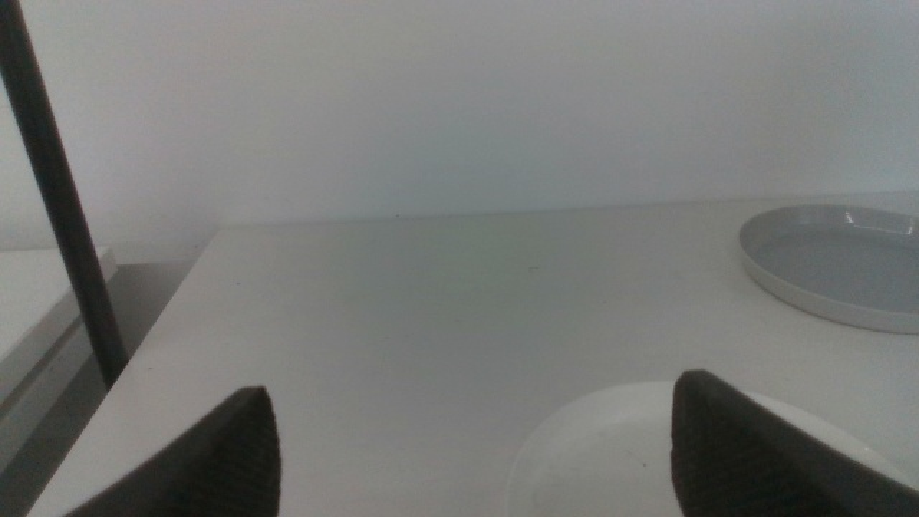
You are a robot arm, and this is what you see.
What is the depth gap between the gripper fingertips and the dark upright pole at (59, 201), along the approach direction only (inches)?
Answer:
The dark upright pole at (59, 201) is 11.0 inches ahead.
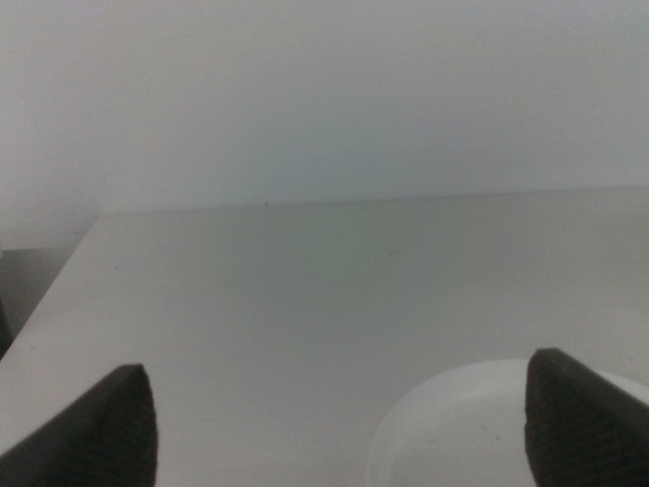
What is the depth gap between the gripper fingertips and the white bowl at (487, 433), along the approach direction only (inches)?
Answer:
The white bowl at (487, 433) is 6.8 inches ahead.
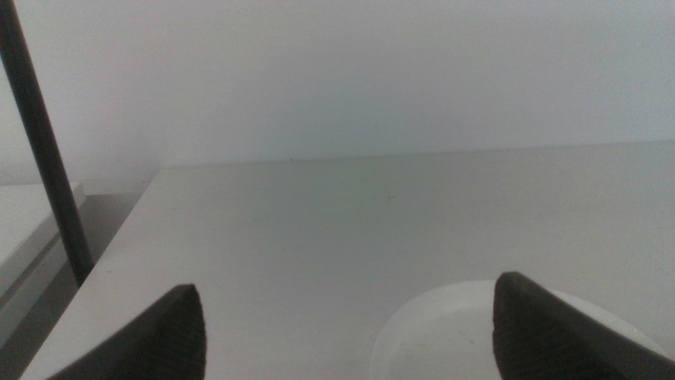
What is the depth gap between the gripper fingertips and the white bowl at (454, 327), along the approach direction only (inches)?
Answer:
The white bowl at (454, 327) is 7.2 inches ahead.
